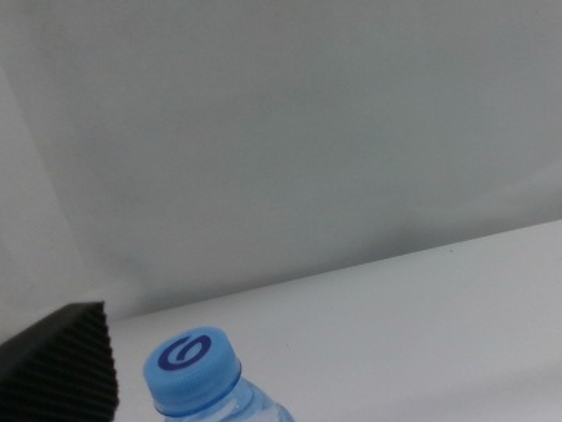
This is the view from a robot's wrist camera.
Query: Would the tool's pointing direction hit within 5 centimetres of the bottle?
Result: No
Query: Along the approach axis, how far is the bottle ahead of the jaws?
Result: Roughly 8.3 centimetres.
